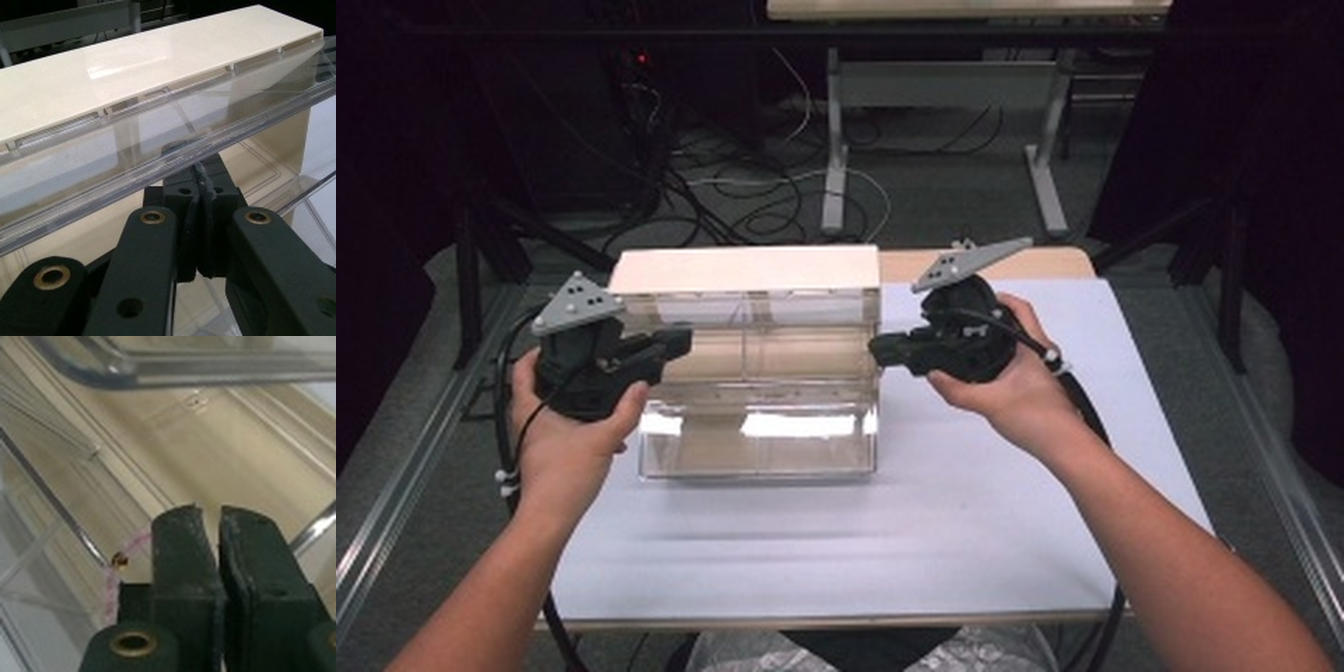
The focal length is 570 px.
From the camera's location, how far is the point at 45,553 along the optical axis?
36.6 centimetres

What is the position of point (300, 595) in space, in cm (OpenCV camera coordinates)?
(1.8, 1.2, 7.7)

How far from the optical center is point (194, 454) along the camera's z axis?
25.5 centimetres

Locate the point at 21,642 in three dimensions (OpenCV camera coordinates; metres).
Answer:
(-0.069, 0.065, 0.264)

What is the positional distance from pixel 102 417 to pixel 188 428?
41 mm

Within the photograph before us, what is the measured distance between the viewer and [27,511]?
0.396 metres

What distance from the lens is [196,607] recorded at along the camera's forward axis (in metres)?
0.079

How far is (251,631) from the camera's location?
7.7 cm

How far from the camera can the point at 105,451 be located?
25.9 centimetres

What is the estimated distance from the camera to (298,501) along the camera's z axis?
0.234 m

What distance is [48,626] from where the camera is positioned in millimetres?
304

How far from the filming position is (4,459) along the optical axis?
403 mm

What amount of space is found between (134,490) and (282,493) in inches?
2.48

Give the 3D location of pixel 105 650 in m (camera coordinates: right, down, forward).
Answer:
(-0.008, 0.018, 0.071)
